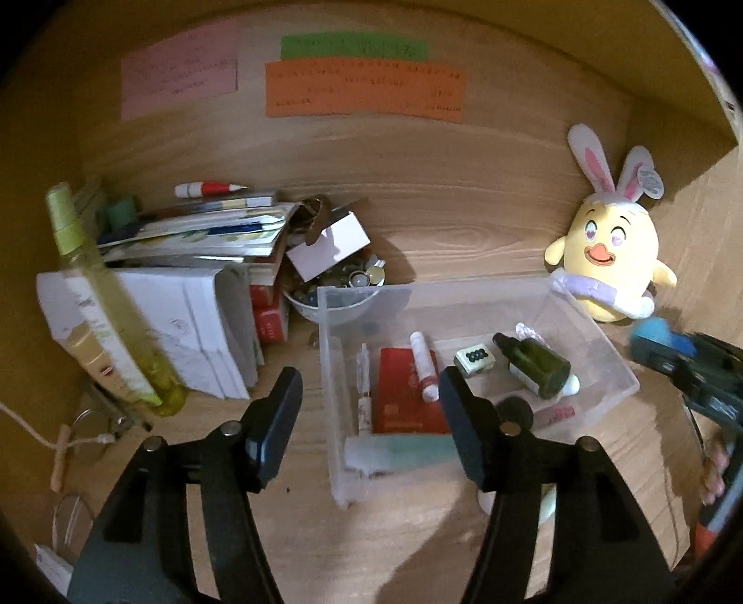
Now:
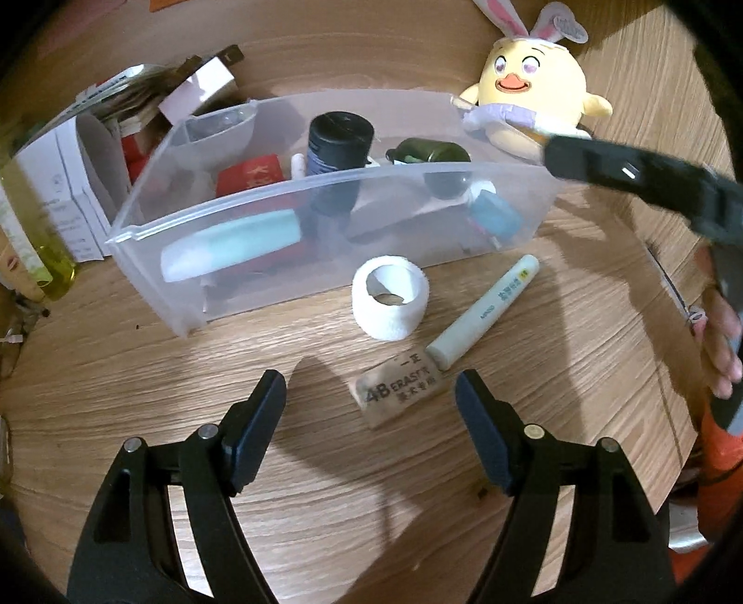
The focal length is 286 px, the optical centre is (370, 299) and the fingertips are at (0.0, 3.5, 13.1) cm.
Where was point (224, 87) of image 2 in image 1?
[360, 249]
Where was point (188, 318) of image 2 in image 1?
[350, 494]
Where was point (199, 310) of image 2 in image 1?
[361, 490]
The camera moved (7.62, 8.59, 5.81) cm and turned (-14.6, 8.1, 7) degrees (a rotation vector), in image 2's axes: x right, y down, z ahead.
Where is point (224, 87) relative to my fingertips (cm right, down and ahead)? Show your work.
Same point in image 1: (360, 249)
Lens distortion: too large to triangulate
Depth by eye ≈ 18.1 cm
Right of the camera ≈ -13.3 cm
Down from the camera ≈ -19.4 cm
Offset = (right, down, depth) - fingertips = (-13.3, -19.4, 18.1) - (0.0, 3.5, 13.1) = (-13.3, -22.9, 5.0) cm
Would closing now pinch that exact spot? no
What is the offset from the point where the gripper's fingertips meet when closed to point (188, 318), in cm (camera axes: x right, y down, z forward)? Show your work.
Same point in image 1: (350, 494)
Lens distortion: too large to triangulate
Depth by eye ≈ 13.1 cm
Right of the camera ≈ -9.8 cm
Down from the camera ≈ 1.0 cm
Offset = (right, down, depth) - fingertips = (-9.8, 1.0, 13.1) - (0.0, 3.5, 13.1) = (-9.8, -2.5, 0.0) cm
Would closing now pinch that exact spot? no
